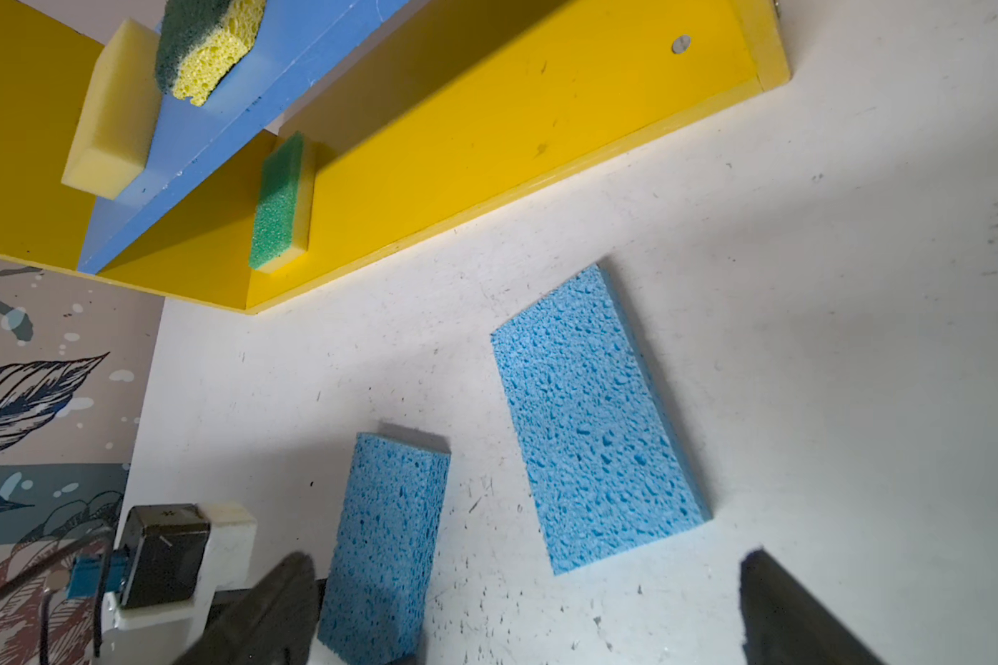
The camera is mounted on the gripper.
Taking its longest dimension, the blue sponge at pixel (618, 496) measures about 11.8 cm.
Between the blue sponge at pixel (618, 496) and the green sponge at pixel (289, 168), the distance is 40.3 cm.
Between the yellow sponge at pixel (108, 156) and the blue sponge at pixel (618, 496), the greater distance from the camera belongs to the yellow sponge.
